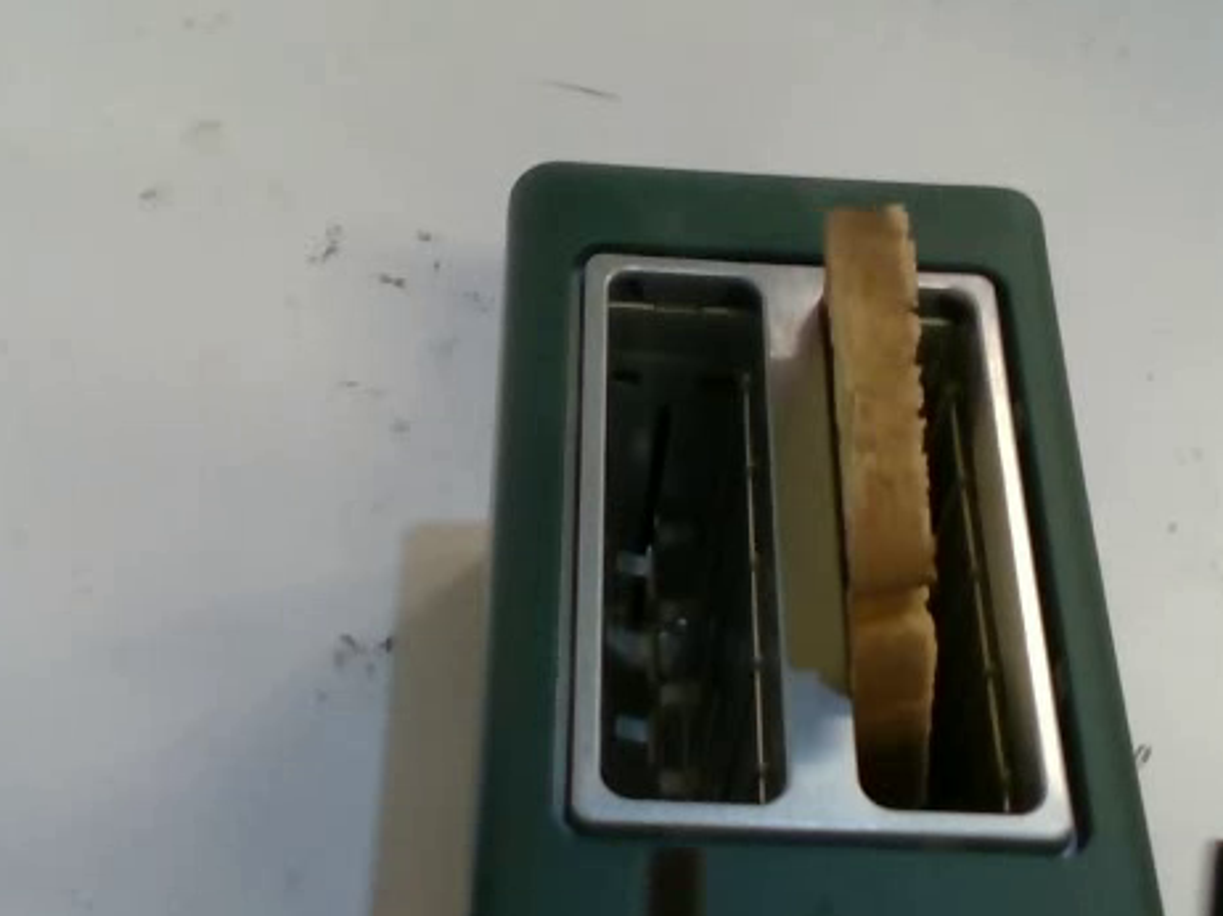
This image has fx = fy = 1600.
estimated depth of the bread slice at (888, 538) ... 27 centimetres
